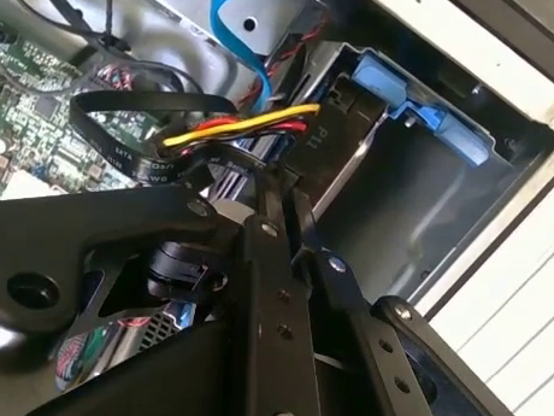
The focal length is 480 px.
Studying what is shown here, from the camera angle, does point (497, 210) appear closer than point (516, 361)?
Yes

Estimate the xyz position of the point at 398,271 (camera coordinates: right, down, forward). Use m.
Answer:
(0.047, 0.025, 0.187)

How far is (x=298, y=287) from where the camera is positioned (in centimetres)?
9.8

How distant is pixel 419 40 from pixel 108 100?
0.335 ft

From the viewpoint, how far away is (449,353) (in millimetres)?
106

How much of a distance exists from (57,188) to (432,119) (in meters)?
0.233

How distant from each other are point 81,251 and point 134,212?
1.9cm

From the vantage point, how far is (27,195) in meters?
0.294

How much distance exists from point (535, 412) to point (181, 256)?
407 mm

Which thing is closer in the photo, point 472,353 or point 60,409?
point 60,409

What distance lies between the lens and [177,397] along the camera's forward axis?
6.9cm

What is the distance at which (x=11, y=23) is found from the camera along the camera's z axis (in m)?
0.271

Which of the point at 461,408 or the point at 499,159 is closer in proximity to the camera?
the point at 461,408

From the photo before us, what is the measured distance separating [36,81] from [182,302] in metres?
0.225

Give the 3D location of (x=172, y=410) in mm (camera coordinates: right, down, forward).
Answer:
(-15, 29, 66)

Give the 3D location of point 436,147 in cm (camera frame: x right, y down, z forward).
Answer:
(7.1, -2.7, 21.5)

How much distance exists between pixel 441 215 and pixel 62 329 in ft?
0.495

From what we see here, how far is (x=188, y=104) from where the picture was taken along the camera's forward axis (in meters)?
0.175

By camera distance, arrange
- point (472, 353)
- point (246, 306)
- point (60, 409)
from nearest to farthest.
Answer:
1. point (60, 409)
2. point (246, 306)
3. point (472, 353)

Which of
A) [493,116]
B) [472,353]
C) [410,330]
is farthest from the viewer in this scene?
[472,353]

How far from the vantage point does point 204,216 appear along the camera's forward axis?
0.109m

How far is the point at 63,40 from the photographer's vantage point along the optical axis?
27.5cm

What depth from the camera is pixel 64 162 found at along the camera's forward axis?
289mm
